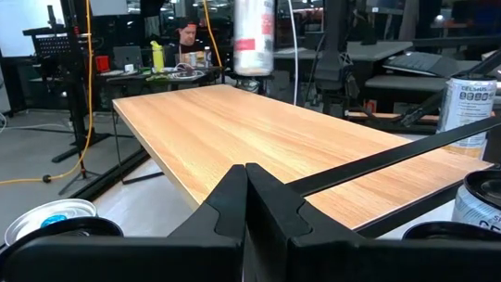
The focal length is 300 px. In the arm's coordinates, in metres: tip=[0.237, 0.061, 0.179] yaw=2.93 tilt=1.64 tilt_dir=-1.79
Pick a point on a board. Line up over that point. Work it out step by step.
Board: at (286, 154)
Spot straight below the gripper: (241, 270)
Error right in the picture ≈ 0.045 m
Error up in the picture ≈ 0.118 m
Picture right, in the arm's axes = (cos(yaw), sin(yaw)) = (cos(2.93), sin(2.93)) = (-0.978, 0.210)
Picture up, in the arm's axes = (-sin(yaw), cos(yaw)) = (-0.210, -0.978)
Move = error right × picture right + error up × picture up = 0.045 × (-0.978, 0.210) + 0.118 × (-0.210, -0.978) = (-0.069, -0.106) m
New position = tip + move = (0.237, 0.061) + (-0.069, -0.106) = (0.168, -0.045) m
Distance to move = √((-0.069)² + (-0.106)²) = 0.126 m
Lined up to begin with (within 0.02 m)? 0.126 ≥ 0.02, so no
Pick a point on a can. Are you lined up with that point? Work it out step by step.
Can: at (253, 21)
Spot straight below the gripper: (241, 270)
Error right in the picture ≈ 0.048 m
Error up in the picture ≈ 0.352 m
Picture right, in the arm's axes = (cos(yaw), sin(yaw)) = (cos(2.93), sin(2.93)) = (-0.978, 0.210)
Picture up, in the arm's axes = (-sin(yaw), cos(yaw)) = (-0.210, -0.978)
Move = error right × picture right + error up × picture up = 0.048 × (-0.978, 0.210) + 0.352 × (-0.210, -0.978) = (-0.121, -0.334) m
New position = tip + move = (0.237, 0.061) + (-0.121, -0.334) = (0.116, -0.273) m
Distance to move = √((-0.121)² + (-0.334)²) = 0.355 m
Lined up (within 0.02 m)? 0.355 ≥ 0.02, so no
